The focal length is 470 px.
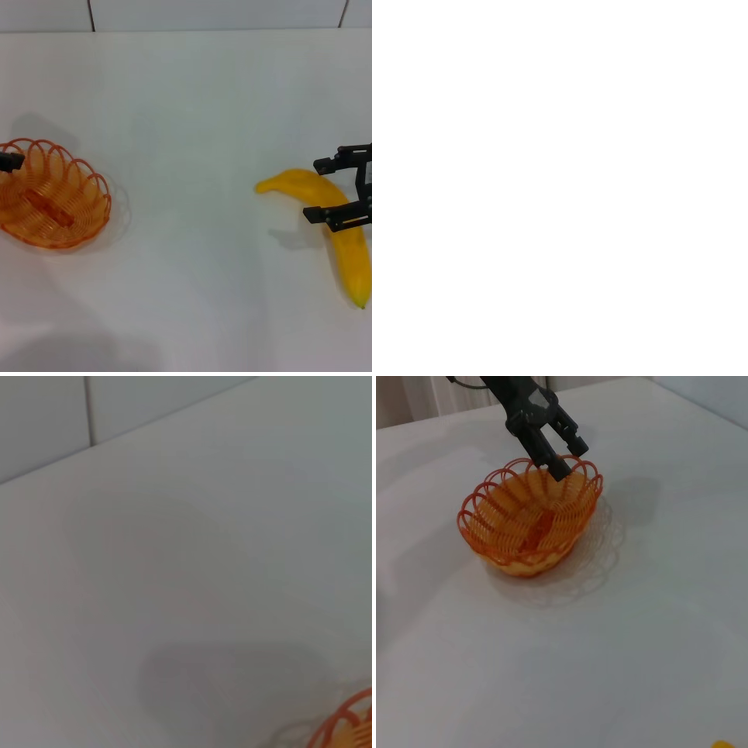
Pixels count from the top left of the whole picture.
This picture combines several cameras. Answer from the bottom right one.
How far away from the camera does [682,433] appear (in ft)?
2.09

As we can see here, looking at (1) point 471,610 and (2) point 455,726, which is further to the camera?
(1) point 471,610

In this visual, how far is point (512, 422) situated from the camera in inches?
16.96

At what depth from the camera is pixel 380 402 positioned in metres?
1.99

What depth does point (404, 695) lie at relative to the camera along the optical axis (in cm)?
33.3

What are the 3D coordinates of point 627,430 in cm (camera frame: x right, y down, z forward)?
(9.2, -18.5, 66.1)

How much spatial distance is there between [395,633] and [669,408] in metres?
0.53

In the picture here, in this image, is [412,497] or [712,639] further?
[412,497]

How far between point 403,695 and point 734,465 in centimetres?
43.6

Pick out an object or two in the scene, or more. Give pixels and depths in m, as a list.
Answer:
- basket (528,524): 0.486 m

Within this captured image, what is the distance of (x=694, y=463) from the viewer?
0.57 meters

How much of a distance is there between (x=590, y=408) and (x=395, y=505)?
13.93 inches

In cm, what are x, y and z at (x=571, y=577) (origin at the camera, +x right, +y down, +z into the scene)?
(0.9, 1.4, 41.6)

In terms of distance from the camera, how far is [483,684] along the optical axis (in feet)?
1.09

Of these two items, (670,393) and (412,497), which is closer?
(412,497)

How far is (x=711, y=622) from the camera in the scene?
0.36m

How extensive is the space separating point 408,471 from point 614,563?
0.33m

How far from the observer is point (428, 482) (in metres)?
0.59
